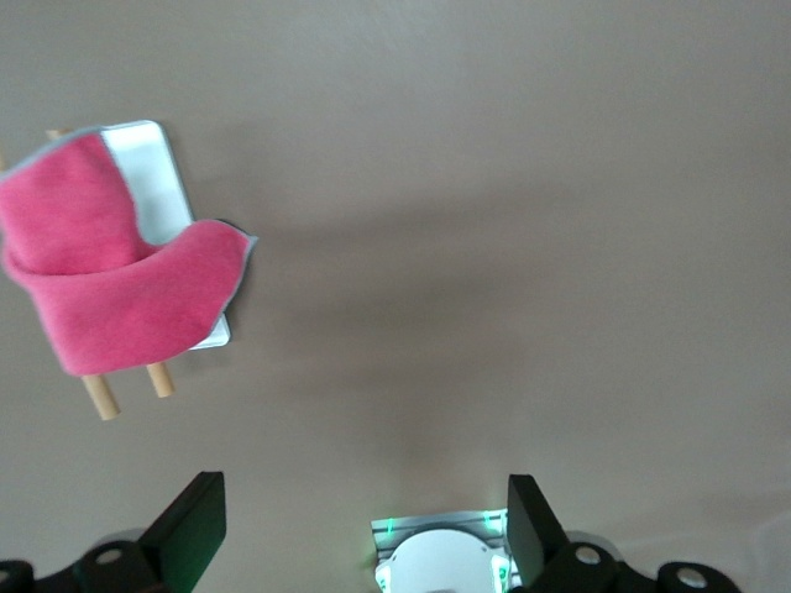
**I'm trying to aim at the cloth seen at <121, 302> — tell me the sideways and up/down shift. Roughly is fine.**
9 in left and 2 in up

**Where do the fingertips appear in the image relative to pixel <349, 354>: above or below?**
below

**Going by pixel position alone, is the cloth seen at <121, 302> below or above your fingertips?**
above

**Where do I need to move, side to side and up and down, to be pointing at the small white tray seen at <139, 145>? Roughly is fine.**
10 in left and 7 in up

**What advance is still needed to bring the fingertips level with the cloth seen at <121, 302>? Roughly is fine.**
9 in

